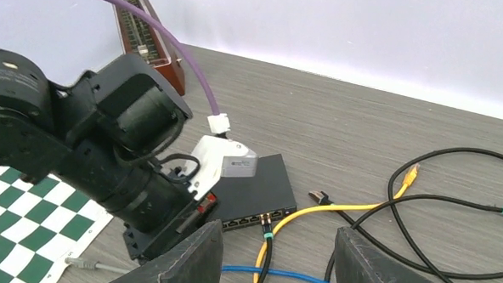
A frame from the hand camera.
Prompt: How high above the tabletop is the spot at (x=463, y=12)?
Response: 14.4 centimetres

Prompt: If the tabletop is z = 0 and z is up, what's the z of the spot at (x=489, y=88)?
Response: 3.4 centimetres

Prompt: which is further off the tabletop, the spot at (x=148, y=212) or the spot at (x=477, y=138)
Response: the spot at (x=148, y=212)

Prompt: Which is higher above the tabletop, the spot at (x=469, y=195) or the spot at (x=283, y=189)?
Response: the spot at (x=283, y=189)

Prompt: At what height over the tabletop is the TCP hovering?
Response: 28.1 centimetres

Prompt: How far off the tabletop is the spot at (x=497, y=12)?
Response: 15.0 centimetres

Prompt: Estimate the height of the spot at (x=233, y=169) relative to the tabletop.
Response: 15.0 centimetres

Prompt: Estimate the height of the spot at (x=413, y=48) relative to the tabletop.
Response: 7.5 centimetres

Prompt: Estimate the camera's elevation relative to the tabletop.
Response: 40.6 centimetres

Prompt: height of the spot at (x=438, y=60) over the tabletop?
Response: 6.4 centimetres

